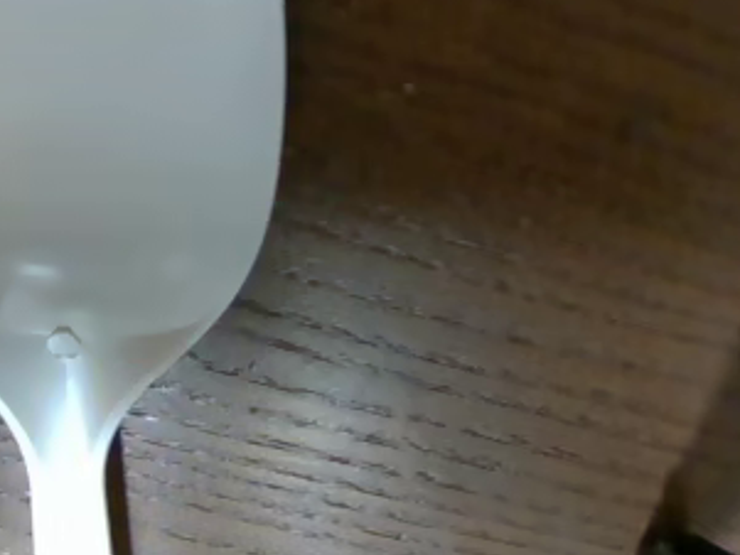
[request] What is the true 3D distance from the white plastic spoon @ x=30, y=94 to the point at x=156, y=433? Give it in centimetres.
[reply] approx 4 centimetres
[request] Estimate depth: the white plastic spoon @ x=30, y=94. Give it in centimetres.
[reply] Looks like 6 centimetres.
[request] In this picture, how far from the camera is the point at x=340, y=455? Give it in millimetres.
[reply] Looks like 86 millimetres.
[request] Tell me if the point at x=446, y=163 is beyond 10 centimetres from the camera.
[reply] no
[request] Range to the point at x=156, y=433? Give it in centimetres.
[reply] It's roughly 8 centimetres from the lens.
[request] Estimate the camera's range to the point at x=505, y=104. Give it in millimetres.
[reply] It's about 67 millimetres away.
